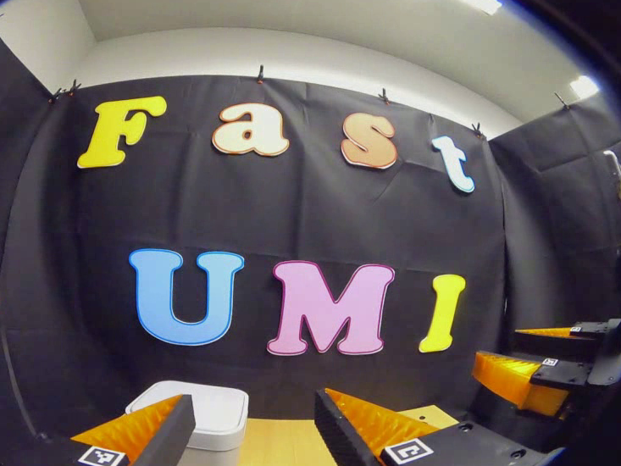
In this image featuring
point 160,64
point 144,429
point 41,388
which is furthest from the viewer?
point 160,64

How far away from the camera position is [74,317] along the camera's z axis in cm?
57.5

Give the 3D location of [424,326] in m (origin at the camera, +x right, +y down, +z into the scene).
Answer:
(0.402, 0.337, 0.812)

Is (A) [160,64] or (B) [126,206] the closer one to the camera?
(B) [126,206]

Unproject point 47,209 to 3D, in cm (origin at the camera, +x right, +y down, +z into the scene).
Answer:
(-81.2, -11.8, 55.5)

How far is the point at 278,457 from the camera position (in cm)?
49.5

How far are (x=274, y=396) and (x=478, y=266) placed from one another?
89.2 cm

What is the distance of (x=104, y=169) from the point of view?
2.143 feet

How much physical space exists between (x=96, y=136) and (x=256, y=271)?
0.762 metres

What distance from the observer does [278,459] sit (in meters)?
0.487

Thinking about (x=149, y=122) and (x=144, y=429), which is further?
(x=149, y=122)

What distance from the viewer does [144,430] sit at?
0.227ft

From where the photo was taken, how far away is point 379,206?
2.773 ft

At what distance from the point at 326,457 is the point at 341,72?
154.6 centimetres

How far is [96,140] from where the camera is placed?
655 millimetres

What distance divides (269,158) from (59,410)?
4.016 feet

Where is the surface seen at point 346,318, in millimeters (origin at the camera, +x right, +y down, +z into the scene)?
(113, 281, 757)

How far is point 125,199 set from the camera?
0.659 meters

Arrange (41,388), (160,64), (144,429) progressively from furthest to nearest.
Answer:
(160,64) → (41,388) → (144,429)

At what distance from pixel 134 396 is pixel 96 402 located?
17.4cm

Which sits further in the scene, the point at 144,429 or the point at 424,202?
the point at 424,202

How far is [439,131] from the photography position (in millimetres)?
990

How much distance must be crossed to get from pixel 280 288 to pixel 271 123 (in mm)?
588
